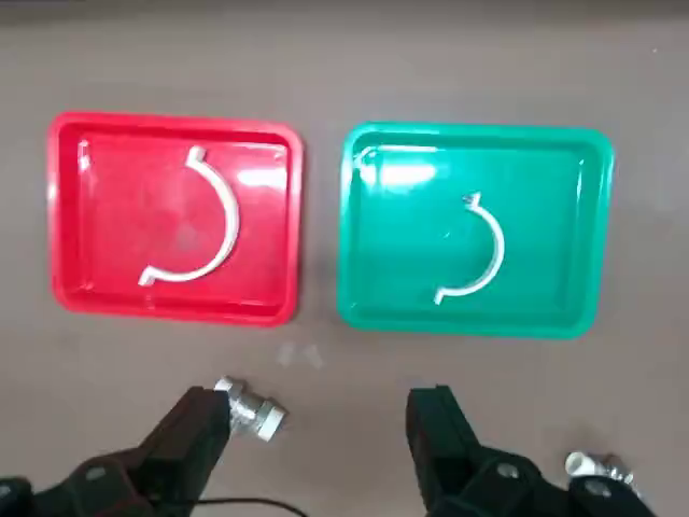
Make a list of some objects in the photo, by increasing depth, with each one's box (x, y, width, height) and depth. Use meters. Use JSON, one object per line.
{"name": "white curved plastic part", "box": [434, 192, 71, 113], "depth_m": 0.544}
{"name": "white curved plastic part", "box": [138, 145, 102, 142], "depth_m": 0.545}
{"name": "green plastic tray", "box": [338, 123, 276, 215], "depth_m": 0.552}
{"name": "silver metal fitting", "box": [214, 377, 72, 65], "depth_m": 0.554}
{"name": "red plastic tray", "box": [47, 113, 257, 213], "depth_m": 0.565}
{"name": "silver metal fitting", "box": [564, 451, 77, 47], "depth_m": 0.572}
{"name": "white curved plastic part", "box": [565, 451, 39, 26], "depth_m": 0.572}

